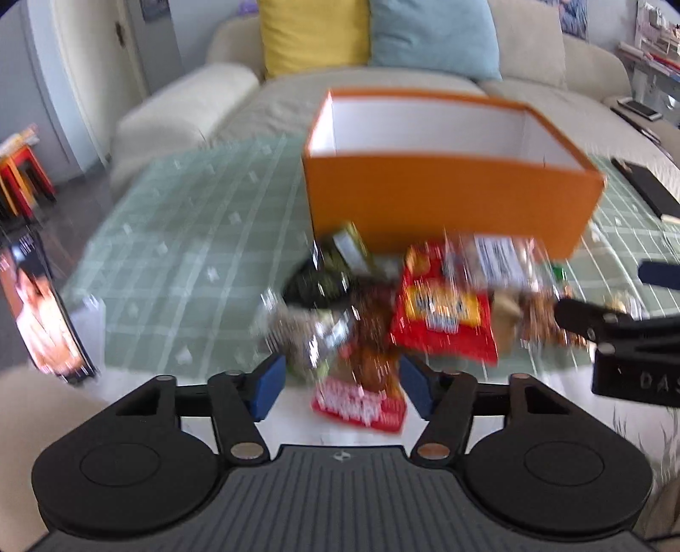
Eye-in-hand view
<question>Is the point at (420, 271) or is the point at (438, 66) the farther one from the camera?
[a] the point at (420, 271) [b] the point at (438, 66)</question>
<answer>[b]</answer>
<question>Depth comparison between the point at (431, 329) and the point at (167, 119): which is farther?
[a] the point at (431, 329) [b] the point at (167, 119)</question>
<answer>[b]</answer>
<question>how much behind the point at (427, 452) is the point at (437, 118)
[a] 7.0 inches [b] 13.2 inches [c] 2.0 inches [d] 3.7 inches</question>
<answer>[b]</answer>
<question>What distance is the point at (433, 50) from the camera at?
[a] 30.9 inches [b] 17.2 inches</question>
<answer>[a]</answer>
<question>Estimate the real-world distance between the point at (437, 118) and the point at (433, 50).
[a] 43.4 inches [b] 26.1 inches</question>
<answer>[b]</answer>
